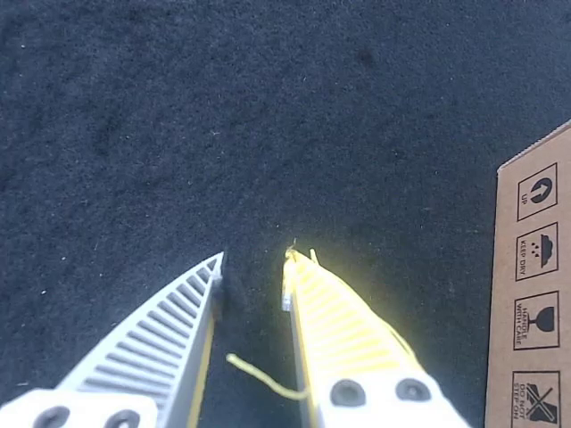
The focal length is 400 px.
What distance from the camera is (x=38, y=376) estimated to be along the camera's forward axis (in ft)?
0.488

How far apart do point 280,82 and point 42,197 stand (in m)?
0.130

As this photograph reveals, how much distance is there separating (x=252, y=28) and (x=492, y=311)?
0.644ft

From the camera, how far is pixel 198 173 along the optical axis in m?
0.192

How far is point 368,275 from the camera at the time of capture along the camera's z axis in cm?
19.3

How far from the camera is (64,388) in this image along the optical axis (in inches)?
3.04

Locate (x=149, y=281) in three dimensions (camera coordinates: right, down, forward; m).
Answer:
(-0.053, 0.030, 0.170)

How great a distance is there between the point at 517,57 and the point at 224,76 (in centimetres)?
20.4

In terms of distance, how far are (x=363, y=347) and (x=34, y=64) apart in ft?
0.640

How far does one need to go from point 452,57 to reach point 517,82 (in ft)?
0.157

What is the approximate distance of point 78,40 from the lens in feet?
0.666

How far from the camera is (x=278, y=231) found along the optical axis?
19.1cm

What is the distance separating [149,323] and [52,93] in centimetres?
14.4

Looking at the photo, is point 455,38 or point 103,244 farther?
point 455,38

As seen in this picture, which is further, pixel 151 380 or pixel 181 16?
pixel 181 16

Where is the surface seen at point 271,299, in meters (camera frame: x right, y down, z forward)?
(-0.002, 0.040, 0.179)

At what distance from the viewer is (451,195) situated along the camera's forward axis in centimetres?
22.1

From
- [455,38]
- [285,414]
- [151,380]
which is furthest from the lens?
[455,38]

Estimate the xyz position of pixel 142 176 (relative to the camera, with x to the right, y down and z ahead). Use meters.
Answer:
(-0.061, -0.015, 0.185)

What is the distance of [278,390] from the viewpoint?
0.165 m

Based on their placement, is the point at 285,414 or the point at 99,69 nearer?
the point at 285,414

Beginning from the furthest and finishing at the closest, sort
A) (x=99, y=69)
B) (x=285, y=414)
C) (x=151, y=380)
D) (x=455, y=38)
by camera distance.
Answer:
(x=455, y=38)
(x=99, y=69)
(x=285, y=414)
(x=151, y=380)

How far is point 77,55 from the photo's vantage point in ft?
0.655
